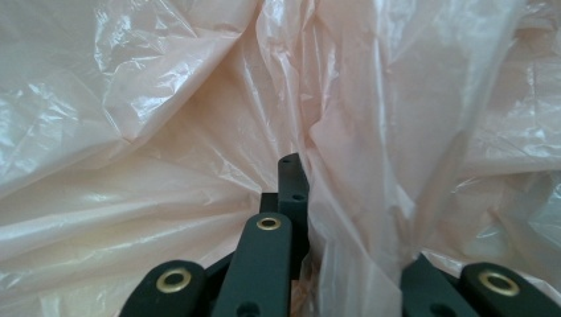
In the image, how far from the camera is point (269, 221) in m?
0.076

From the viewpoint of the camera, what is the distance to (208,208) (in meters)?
0.177

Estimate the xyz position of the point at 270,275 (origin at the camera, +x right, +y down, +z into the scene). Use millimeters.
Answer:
(-2, 23, 57)

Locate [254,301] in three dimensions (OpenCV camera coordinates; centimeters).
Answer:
(-0.4, 2.6, 5.1)

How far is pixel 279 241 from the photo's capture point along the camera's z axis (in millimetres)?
67

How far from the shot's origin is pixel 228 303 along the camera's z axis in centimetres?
5.1

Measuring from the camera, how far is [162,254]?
0.547 ft

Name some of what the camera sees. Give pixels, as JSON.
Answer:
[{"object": "film", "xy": [164, 132]}]

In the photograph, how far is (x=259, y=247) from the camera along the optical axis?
65mm

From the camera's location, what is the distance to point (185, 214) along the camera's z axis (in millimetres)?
176

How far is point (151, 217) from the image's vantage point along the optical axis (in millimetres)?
174
